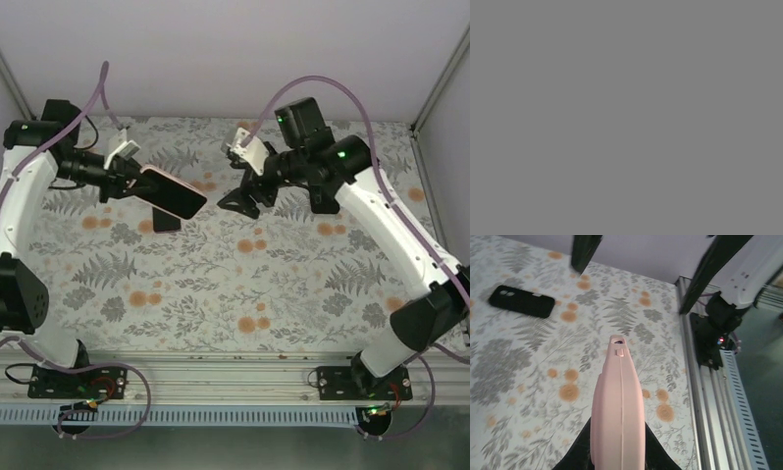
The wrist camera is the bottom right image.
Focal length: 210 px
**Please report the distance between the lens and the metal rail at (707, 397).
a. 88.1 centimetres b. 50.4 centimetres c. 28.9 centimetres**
b

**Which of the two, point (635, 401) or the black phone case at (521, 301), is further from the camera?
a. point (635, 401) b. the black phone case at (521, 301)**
b

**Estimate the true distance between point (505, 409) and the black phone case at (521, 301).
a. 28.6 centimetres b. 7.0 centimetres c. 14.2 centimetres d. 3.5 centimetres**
a

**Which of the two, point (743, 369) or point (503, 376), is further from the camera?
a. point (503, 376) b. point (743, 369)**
b

